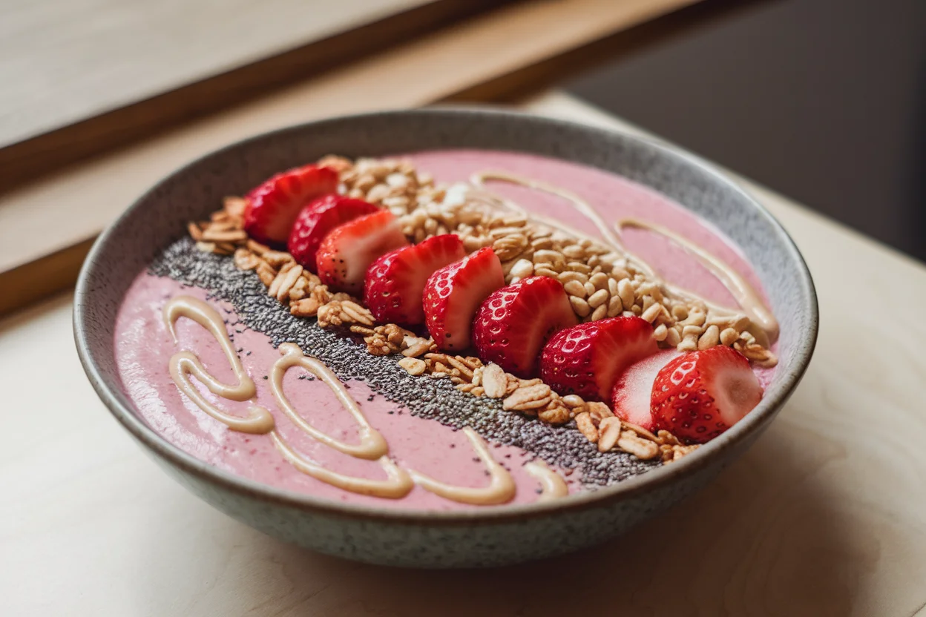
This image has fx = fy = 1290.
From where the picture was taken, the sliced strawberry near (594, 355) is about 12.3 inches away.
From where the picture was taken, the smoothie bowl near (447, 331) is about 12.8 inches away.
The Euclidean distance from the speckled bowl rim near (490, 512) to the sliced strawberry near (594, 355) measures 2.3 inches.
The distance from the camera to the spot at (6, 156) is 17.0 inches.
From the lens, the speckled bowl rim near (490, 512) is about 10.6 inches away.
